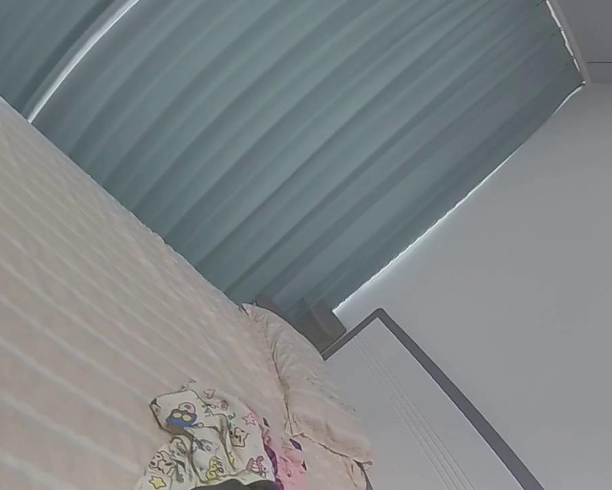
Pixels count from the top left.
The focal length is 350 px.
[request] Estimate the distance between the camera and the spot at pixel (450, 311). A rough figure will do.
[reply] 141 cm
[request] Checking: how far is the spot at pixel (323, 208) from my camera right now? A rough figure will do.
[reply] 180 cm
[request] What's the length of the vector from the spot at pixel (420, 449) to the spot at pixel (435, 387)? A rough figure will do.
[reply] 24 cm
